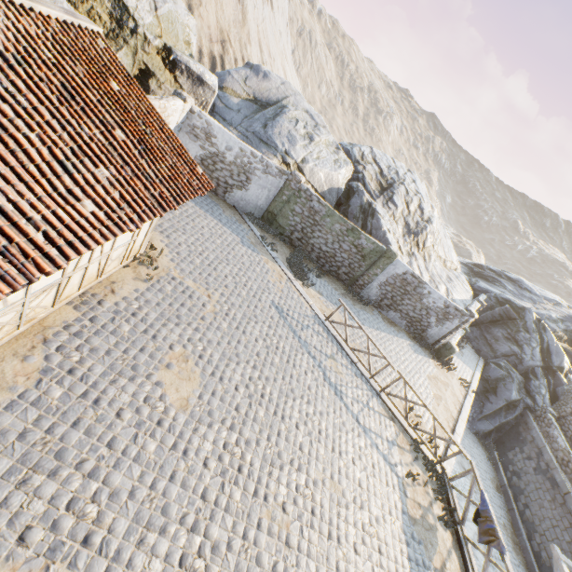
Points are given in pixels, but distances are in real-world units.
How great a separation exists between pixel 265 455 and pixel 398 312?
1267 centimetres

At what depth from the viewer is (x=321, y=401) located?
9.42 metres

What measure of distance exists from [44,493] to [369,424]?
8599 mm

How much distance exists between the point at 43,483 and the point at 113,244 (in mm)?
4714

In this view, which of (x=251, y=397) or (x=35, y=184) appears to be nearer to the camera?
(x=35, y=184)

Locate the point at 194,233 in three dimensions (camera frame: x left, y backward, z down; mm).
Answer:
(3618, -11766, -2077)

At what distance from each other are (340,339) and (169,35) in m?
15.8

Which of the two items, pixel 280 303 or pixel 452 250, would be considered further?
pixel 452 250

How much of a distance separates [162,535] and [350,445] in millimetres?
5569

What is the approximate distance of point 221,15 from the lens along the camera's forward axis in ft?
96.6

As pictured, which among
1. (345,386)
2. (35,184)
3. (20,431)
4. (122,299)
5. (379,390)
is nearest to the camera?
(35,184)

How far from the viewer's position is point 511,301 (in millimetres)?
24834

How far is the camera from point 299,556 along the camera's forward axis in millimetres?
5998

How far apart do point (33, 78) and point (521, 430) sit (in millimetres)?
28493

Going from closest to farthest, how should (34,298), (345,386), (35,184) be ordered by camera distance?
(35,184), (34,298), (345,386)

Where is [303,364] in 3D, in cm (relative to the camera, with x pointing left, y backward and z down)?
(-59, -1014, 267)

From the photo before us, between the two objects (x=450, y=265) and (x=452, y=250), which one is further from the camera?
(x=452, y=250)

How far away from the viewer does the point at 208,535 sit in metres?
5.36

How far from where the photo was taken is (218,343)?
338 inches

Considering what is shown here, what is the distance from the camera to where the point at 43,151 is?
4254 millimetres

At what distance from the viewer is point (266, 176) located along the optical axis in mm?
14837

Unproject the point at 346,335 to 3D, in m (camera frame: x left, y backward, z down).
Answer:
(-2.49, -12.32, 2.06)

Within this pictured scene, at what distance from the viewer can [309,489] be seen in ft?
23.4
